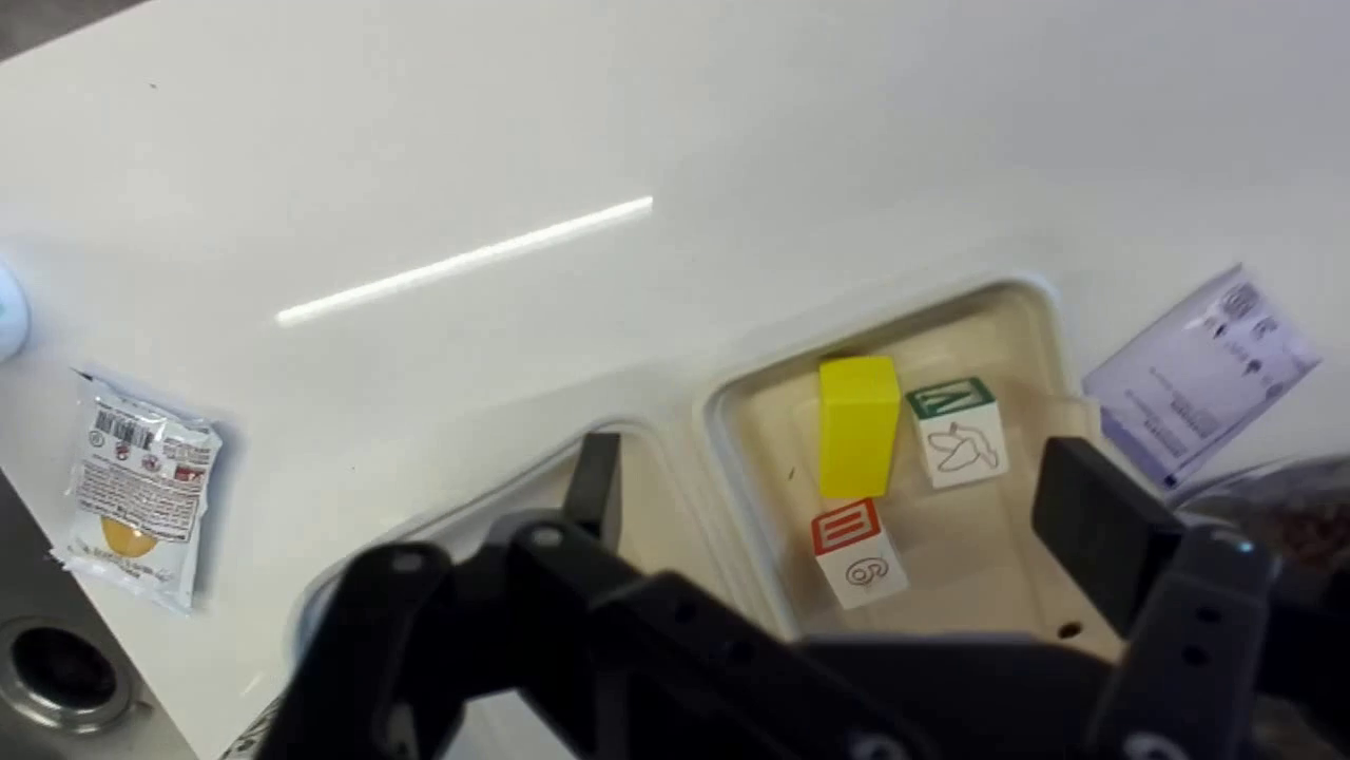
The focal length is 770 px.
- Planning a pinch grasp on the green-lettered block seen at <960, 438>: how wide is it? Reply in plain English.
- Something like 3.1cm.
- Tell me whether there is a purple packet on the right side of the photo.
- Yes, there is.
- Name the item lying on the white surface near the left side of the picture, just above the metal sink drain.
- It is a small sealed packet with a barcode and printed text.
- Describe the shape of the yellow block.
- A rectangular block.
